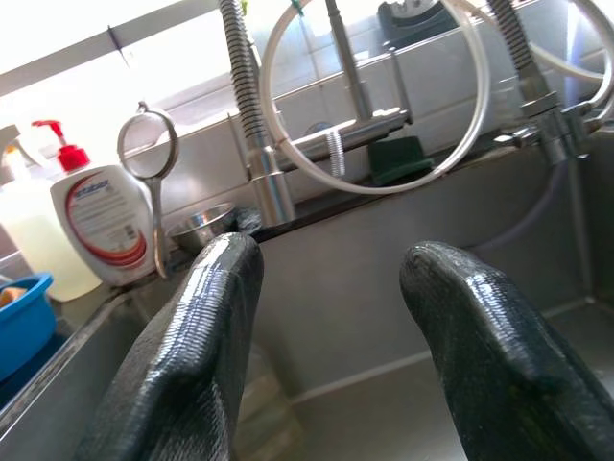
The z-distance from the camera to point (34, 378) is 293 mm.
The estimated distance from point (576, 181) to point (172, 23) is 485 mm.
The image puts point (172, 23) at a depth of 436 mm.
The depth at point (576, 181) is 416 mm.
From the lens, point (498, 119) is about 439 mm away.
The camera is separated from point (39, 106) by 454 mm.
